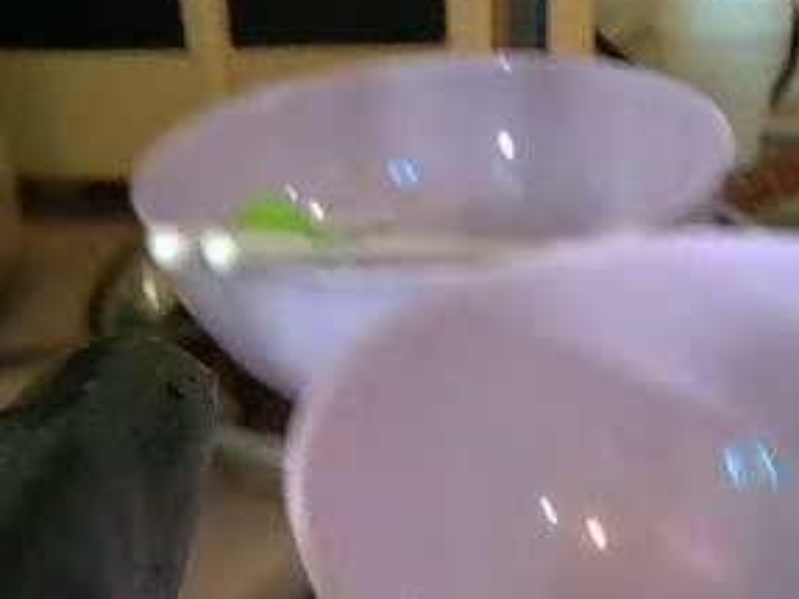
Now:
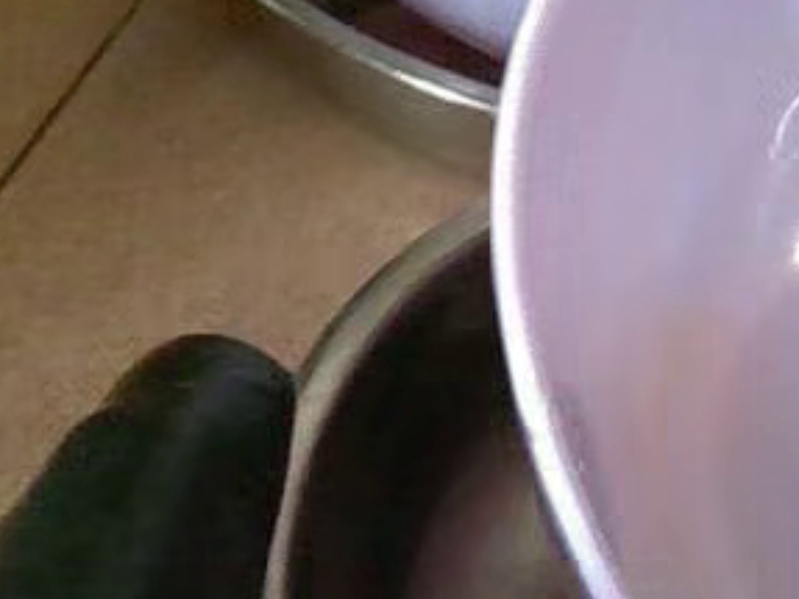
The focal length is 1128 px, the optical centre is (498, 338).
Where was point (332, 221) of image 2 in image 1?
[242, 582]
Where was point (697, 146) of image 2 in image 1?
[463, 469]
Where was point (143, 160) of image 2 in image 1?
hidden
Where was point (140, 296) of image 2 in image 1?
out of view
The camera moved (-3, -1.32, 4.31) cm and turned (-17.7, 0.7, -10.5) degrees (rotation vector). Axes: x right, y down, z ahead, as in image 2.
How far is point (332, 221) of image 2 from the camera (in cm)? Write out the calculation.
In image 1: (242, 582)
Lens distortion: small
Corrected for the turn = (242, 582) rotated by (17.7, -0.7, 10.5) degrees = (223, 180)
Parallax in x = 223 - 332 = -109 px
Pixels from centre = 223 - 498 = -275 px
Depth = (focal length · move right - pixels from centre · move ahead) / parallax = (1128 · (-3) - (-275) · 4.31) / (-109) = (-3384 - (-1185.25)) / (-109) = -2198.75 / (-109) = 20.2 cm
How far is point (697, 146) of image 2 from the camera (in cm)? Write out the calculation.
In image 1: (463, 469)
Lens distortion: small
Corrected for the turn = (463, 469) rotated by (17.7, -0.7, 10.5) degrees = (457, 109)
Parallax in x = 457 - 697 = -240 px
Pixels from centre = 457 - 498 = -41 px
Depth = (focal length · move right - pixels from centre · move ahead) / parallax = (1128 · (-3) - (-41) · 4.31) / (-240) = (-3384 - (-176.71)) / (-240) = -3207.29 / (-240) = 13.4 cm
